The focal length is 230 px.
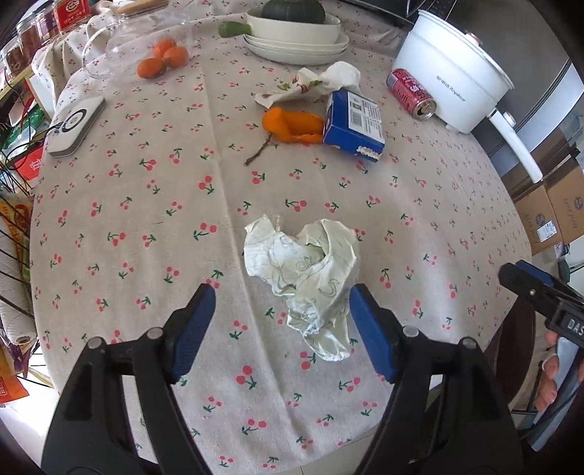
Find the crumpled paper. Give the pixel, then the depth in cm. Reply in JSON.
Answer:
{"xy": [308, 272], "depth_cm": 12.4}

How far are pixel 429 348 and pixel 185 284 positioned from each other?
0.146 m

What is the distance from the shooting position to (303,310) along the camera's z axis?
119 millimetres

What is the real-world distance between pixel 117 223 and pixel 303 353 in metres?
0.175

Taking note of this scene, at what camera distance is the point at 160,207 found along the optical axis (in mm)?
160

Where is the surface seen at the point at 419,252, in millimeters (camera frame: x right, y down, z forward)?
(130, 21, 183)

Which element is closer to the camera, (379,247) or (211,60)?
(379,247)

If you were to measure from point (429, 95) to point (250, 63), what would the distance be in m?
0.270

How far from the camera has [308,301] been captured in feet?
0.386

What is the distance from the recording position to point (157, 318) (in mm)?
130

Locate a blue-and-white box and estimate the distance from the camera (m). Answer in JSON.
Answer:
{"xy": [356, 126], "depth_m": 0.184}

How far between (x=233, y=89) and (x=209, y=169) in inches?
5.02

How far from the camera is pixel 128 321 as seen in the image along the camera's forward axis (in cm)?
12.3

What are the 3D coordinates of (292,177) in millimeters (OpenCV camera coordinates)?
(9, -46, 193)

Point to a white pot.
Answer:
(453,88)

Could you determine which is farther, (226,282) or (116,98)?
(116,98)

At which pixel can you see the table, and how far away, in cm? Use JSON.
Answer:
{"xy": [128, 205], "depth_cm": 15.5}

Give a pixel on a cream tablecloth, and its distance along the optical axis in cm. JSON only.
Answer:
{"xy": [146, 227], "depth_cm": 15.2}

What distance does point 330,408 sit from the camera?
123 mm

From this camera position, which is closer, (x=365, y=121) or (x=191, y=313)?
(x=191, y=313)

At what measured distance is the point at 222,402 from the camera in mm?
115

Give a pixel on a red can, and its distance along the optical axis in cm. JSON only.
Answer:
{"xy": [411, 93], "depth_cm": 25.0}

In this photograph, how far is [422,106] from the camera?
0.253 m
